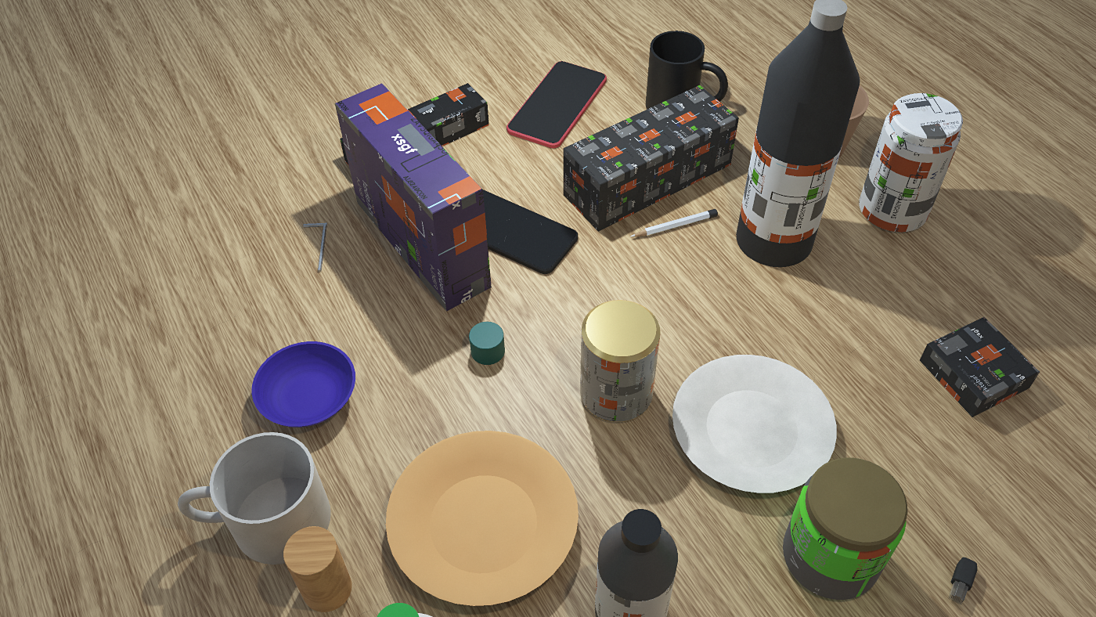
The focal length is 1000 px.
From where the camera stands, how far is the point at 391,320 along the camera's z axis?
108.6 centimetres

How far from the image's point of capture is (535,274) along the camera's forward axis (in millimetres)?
1125

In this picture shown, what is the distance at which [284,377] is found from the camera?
1033mm

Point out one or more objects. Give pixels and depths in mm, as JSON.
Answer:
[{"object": "jar", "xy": [845, 528], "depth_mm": 809}, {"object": "phone", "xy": [525, 235], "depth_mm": 1151}]

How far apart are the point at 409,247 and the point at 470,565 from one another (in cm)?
36.6

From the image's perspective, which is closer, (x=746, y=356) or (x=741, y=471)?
(x=741, y=471)

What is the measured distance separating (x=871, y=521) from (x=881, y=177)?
45.0 cm

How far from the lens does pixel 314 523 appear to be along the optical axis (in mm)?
900

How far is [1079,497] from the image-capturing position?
3.095ft

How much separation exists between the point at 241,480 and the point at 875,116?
887 mm

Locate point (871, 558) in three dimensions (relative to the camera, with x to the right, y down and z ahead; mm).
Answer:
(263, 203, 814)

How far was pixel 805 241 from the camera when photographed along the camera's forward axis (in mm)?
1104

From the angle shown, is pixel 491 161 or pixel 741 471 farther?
pixel 491 161

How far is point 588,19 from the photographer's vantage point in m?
1.421

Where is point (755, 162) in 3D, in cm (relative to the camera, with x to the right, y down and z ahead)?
(21.7, -15.2, 104.6)

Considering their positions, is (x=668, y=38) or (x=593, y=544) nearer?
(x=593, y=544)

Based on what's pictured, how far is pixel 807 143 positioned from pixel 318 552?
595mm

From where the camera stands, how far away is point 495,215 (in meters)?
1.171
